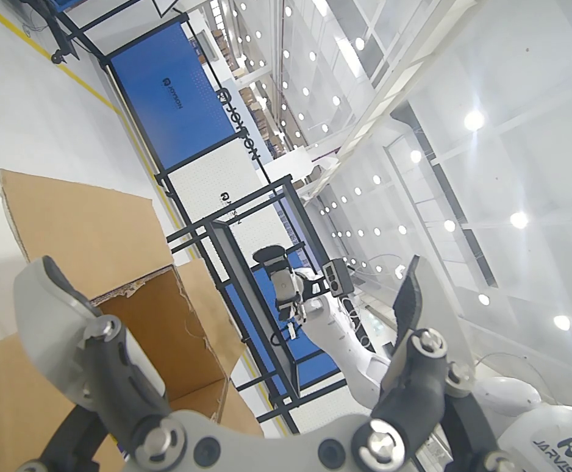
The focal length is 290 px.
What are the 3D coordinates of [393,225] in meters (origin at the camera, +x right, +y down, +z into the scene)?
(2.436, -0.239, 6.736)

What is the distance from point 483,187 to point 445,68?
6.547 feet

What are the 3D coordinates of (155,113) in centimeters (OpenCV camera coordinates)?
(-146.7, -137.4, 321.4)

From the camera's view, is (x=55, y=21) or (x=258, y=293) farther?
(x=55, y=21)

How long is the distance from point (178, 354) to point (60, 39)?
2886 mm

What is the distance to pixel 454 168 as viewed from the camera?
203.07 inches

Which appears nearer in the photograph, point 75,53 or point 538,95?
point 75,53

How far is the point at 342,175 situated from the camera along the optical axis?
275.24 inches

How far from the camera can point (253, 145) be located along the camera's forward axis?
3.204 meters

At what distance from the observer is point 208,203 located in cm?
320.8

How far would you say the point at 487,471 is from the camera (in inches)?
2.48

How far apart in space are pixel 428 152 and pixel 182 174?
4.475m

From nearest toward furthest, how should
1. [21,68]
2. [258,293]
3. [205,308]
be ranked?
[205,308], [258,293], [21,68]

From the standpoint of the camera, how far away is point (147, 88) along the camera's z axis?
321.6cm

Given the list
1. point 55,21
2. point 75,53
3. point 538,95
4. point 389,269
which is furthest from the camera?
point 389,269

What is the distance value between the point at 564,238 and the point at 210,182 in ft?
16.499

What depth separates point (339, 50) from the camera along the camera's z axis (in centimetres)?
514.6

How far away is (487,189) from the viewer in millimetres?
4854

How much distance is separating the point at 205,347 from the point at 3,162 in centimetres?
148.1

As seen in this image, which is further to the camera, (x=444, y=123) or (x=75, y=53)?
(x=444, y=123)

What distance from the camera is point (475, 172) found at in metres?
4.915

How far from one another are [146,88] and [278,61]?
3.688 m

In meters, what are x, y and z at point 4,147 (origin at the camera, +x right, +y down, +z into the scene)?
(-1.336, -0.424, 1.267)
